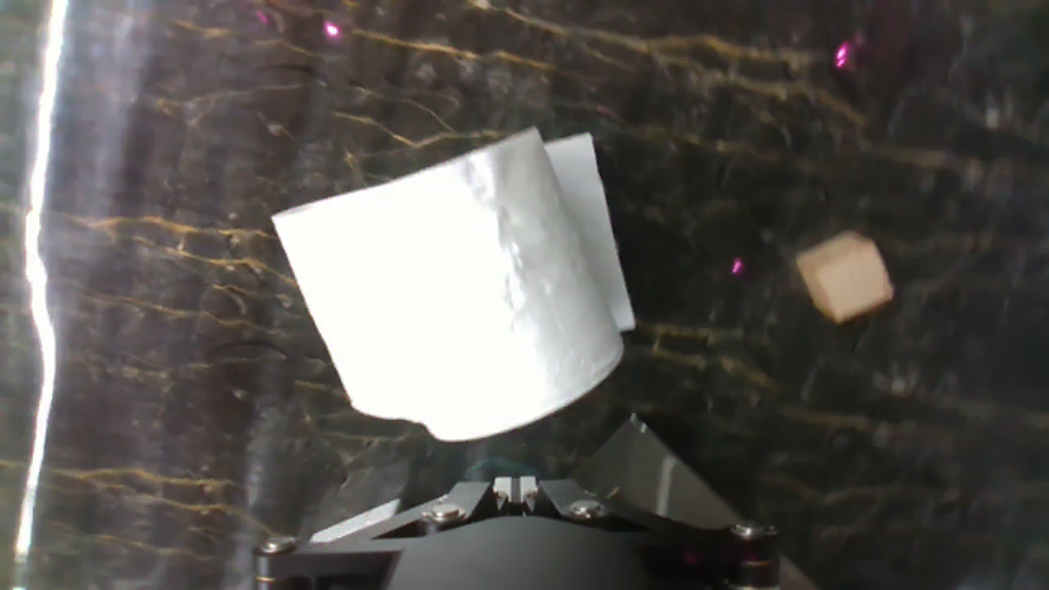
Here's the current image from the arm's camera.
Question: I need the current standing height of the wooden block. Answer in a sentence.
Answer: It's 3.0 centimetres tall.

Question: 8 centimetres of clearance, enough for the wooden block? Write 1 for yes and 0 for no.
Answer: 1

